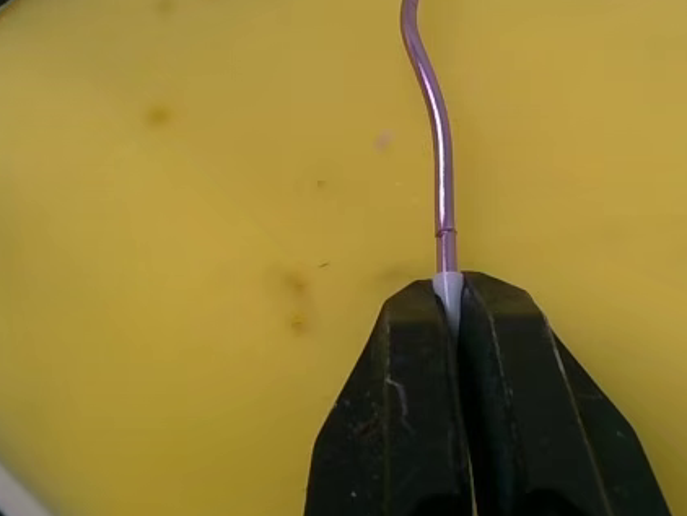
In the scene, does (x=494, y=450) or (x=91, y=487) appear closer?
(x=494, y=450)

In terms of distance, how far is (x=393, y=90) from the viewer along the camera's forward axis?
12.2cm

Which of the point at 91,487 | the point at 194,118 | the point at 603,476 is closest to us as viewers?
the point at 603,476

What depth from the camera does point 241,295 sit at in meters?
0.111

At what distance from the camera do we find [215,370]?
107mm

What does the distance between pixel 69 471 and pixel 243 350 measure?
0.032 m

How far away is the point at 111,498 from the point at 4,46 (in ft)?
0.312

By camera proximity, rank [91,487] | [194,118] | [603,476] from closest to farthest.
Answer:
[603,476]
[91,487]
[194,118]

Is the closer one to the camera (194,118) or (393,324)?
(393,324)

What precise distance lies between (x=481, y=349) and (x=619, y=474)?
21 mm

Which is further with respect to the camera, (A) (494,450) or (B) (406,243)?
(B) (406,243)

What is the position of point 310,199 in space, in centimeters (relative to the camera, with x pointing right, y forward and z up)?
(-0.6, 11.6, 1.1)

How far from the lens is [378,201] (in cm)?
11.4

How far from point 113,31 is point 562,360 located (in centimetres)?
11.3

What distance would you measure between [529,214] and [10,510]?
9.6cm

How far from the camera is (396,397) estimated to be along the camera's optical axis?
69 millimetres

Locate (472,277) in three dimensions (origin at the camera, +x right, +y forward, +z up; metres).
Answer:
(0.020, 0.095, -0.003)

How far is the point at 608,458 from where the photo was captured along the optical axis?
6.4 centimetres

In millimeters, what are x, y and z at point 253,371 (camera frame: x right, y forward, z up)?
(-15, 106, -18)

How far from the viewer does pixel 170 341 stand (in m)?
0.109

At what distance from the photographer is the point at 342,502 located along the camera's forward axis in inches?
2.43

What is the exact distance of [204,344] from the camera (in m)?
0.108
